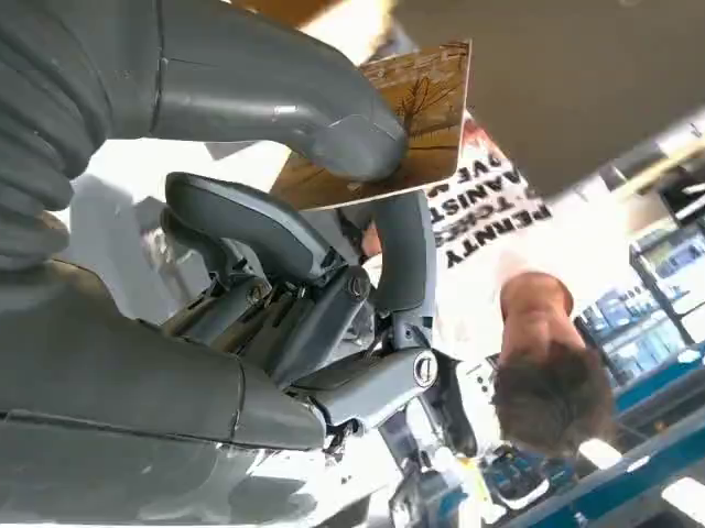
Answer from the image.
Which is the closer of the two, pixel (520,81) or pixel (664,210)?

Pixel (520,81).

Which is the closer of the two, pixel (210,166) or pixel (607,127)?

Pixel (607,127).

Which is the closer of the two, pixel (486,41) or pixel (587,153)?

Pixel (587,153).

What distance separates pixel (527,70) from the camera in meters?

~0.365 m.

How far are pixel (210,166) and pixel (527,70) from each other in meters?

~0.342 m.

